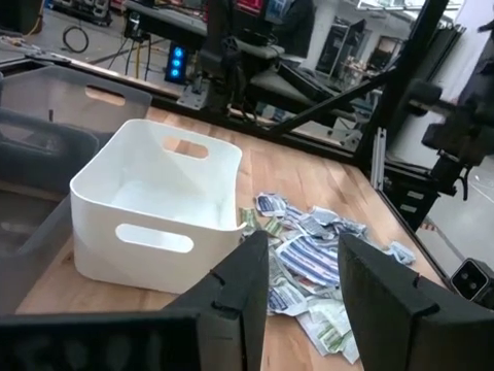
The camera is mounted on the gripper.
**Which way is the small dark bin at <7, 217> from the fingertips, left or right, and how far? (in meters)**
Looks like 0.277 meters left.

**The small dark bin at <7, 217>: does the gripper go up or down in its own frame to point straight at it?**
It's down in the gripper's frame.

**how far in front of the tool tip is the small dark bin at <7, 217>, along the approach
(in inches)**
7.8 inches ahead.

